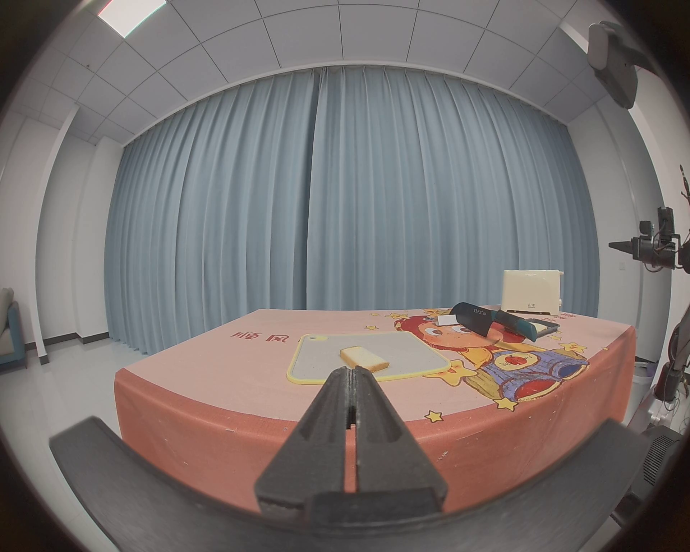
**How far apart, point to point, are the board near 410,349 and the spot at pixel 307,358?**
19.5 centimetres

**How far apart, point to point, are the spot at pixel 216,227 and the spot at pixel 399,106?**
178.5 centimetres

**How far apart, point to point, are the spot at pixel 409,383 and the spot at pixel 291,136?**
166.0 centimetres

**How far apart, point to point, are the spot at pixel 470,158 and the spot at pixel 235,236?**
191.7 centimetres

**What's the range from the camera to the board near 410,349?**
33.7 centimetres

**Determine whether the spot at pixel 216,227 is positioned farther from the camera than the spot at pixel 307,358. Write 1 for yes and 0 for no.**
1

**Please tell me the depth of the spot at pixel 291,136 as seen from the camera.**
122.0 centimetres

